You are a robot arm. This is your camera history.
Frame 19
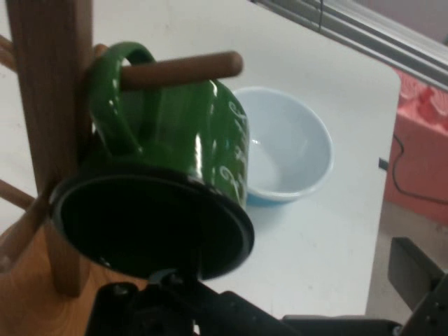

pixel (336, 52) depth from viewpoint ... 69.0 cm
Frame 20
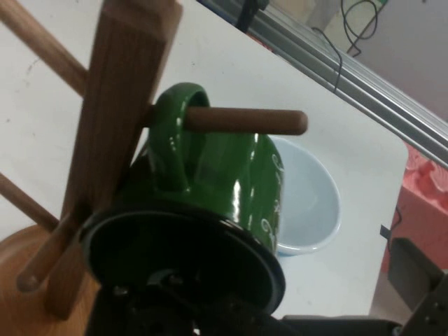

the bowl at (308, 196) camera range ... 50.6 cm
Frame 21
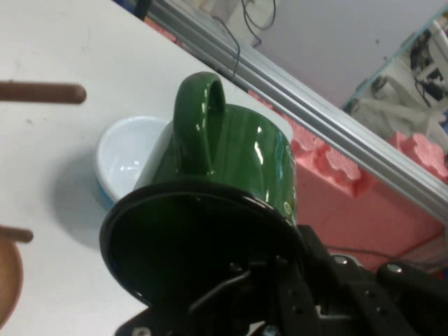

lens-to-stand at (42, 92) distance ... 18.0 cm
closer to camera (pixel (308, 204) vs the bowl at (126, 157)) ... the bowl at (126, 157)
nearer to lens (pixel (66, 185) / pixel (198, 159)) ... pixel (198, 159)
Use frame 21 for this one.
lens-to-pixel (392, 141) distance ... 118.8 cm
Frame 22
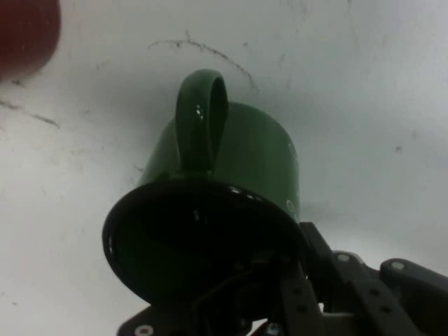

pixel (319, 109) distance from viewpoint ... 24.1 cm
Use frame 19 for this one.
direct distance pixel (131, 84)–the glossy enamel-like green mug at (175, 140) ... 2.8 cm
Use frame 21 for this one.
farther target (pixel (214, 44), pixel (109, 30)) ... pixel (214, 44)
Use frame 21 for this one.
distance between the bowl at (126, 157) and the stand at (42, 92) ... 36.0 cm
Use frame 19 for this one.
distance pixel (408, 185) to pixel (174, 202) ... 114.8 cm
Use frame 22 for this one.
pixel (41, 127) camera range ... 28.5 cm
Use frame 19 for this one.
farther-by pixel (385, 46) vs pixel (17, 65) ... 71.0 cm
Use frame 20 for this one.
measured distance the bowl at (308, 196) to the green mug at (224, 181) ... 34.4 cm
